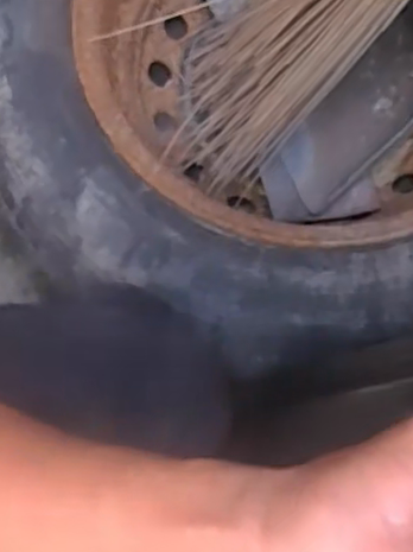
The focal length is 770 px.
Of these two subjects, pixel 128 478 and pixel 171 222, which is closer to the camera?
pixel 128 478

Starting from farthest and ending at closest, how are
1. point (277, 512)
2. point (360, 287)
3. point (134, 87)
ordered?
point (134, 87)
point (360, 287)
point (277, 512)

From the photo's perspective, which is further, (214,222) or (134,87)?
(134,87)

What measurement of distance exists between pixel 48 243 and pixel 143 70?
0.233m

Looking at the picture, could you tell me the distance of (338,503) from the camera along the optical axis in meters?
0.265

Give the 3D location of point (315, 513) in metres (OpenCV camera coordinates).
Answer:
(0.037, 0.080, 0.268)

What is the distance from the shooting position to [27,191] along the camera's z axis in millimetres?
592

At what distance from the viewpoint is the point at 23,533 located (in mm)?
305

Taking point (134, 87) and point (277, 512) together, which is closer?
point (277, 512)

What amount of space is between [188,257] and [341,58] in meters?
0.188

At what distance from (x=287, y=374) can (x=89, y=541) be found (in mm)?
282

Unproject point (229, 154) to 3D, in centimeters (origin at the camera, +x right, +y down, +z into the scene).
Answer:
(2.1, -10.8, 67.3)

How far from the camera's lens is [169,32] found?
779 mm

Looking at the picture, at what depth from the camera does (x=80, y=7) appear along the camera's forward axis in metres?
0.633

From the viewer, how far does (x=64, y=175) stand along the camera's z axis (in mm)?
585

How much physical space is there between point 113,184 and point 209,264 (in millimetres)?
97

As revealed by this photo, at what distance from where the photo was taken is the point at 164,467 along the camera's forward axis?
0.308 meters

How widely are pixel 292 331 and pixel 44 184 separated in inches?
8.53

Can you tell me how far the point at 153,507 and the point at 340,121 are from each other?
0.520 m

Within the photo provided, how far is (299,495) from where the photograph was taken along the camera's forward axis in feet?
0.905

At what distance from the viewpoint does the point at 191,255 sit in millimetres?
576

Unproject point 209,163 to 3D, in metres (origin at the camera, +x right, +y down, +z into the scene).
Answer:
(0.003, -0.105, 0.703)

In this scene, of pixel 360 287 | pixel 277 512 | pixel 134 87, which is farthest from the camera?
pixel 134 87
